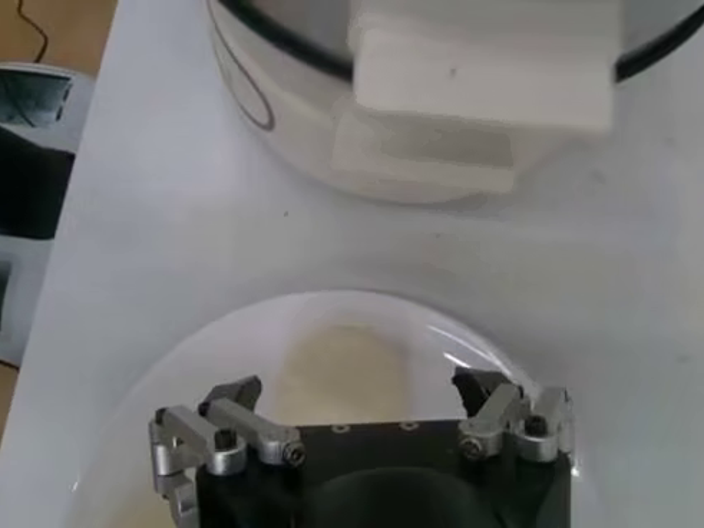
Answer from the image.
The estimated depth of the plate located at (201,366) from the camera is 28.7 cm.
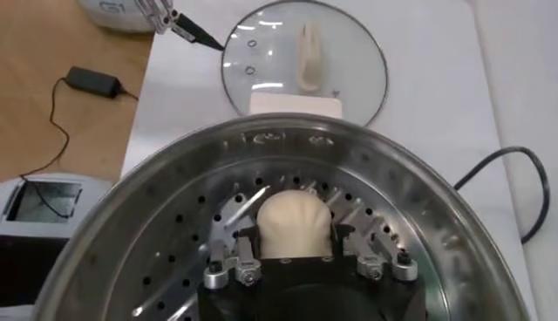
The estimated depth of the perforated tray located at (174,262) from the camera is 23.4 cm.
